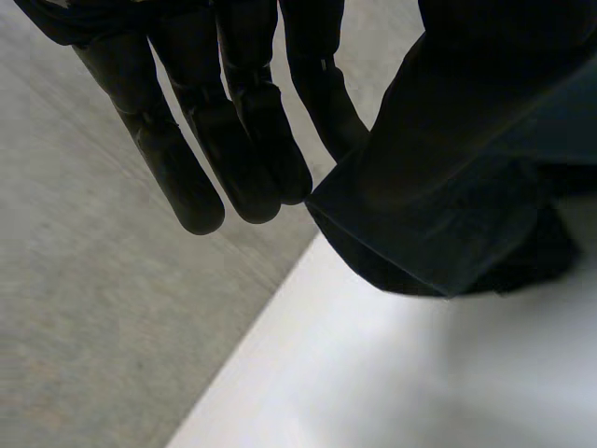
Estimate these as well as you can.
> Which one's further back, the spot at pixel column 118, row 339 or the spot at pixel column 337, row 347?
the spot at pixel column 118, row 339
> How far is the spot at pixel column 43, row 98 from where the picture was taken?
19.4 inches
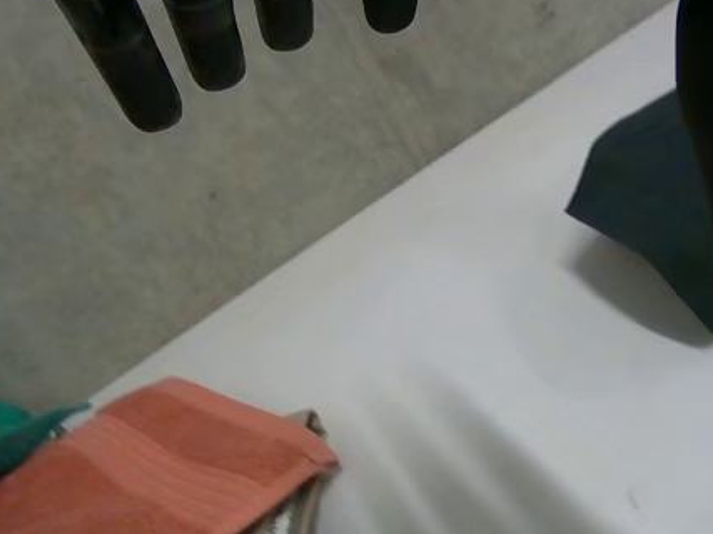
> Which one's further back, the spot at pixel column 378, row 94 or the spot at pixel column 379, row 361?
the spot at pixel column 378, row 94
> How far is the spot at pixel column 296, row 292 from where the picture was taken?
23.7 inches
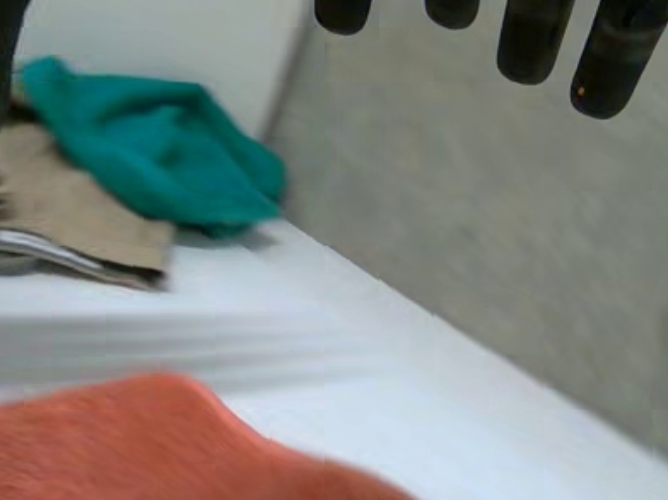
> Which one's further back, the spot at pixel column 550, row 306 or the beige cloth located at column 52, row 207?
the spot at pixel column 550, row 306
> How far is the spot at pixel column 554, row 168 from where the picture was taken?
27.3 inches
